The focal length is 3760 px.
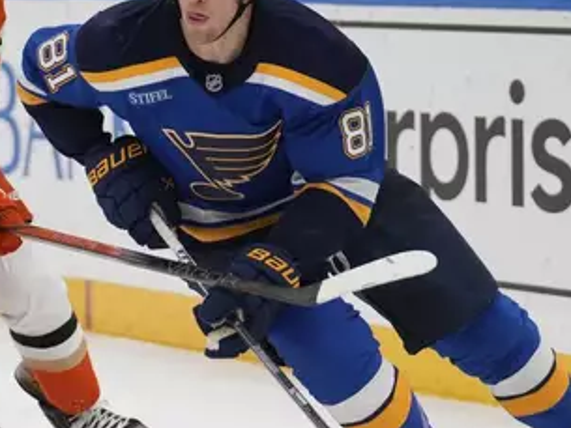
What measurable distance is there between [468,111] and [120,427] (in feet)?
4.77

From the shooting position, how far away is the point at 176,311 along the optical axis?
30.6 ft

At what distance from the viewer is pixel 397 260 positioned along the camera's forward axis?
548cm

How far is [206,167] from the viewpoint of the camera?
595cm

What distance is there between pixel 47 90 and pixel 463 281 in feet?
2.55

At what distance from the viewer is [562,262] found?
7777mm

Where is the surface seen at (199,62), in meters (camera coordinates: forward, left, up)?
(5.75, 0.13, 0.23)

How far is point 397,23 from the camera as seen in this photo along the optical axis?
27.5 ft

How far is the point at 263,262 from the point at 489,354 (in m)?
0.66

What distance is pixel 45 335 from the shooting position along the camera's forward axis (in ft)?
22.2

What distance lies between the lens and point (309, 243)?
18.4 feet

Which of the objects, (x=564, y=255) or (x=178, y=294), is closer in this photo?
(x=564, y=255)

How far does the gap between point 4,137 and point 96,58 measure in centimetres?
428

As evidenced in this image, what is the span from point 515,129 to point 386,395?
2.17 m

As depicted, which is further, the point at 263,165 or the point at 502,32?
the point at 502,32

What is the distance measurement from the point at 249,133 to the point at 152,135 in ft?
0.79

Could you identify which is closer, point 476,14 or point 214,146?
point 214,146

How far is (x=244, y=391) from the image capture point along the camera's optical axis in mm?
8442

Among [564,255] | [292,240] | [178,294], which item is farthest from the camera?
[178,294]

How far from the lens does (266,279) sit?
553cm

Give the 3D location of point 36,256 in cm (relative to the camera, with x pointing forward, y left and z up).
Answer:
(680, 45, -8)

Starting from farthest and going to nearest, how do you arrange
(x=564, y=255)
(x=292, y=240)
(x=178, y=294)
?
(x=178, y=294) → (x=564, y=255) → (x=292, y=240)

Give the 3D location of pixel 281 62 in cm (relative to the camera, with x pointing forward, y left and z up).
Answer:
(568, 1, 23)
